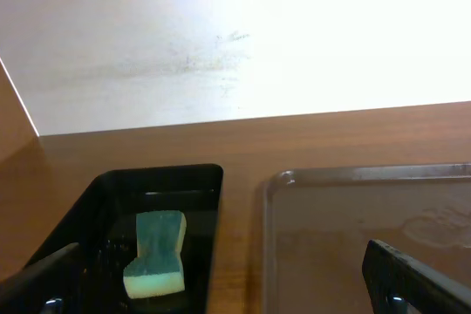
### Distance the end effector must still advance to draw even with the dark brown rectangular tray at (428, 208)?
19.2 centimetres

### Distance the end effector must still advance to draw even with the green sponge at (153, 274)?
11.1 centimetres

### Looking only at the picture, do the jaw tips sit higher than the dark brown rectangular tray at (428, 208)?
no

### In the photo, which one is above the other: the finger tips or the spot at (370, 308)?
the finger tips

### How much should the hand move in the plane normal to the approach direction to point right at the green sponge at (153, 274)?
left 6.5 centimetres; down 13.5 centimetres

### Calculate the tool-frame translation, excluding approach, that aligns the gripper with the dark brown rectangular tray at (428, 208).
right 23.2 centimetres; down 12.2 centimetres

